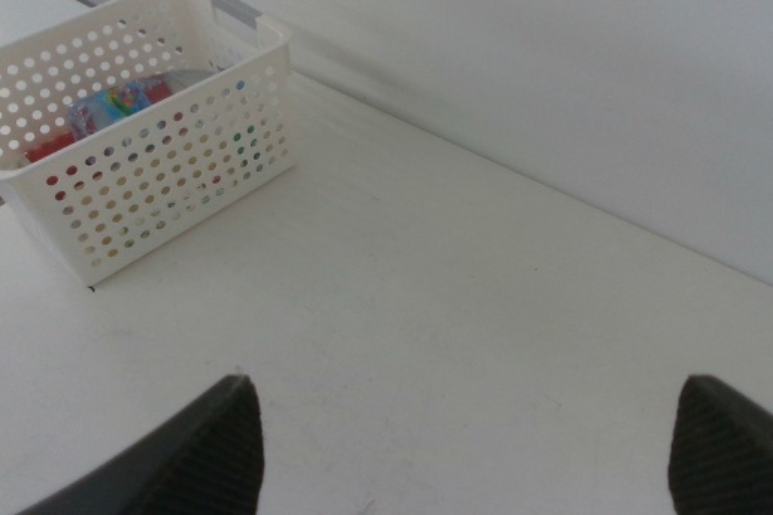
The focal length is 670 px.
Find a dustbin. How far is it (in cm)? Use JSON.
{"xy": [179, 173], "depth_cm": 58.0}
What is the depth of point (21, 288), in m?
0.58
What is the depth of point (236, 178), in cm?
63.9
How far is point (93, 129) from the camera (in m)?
0.60
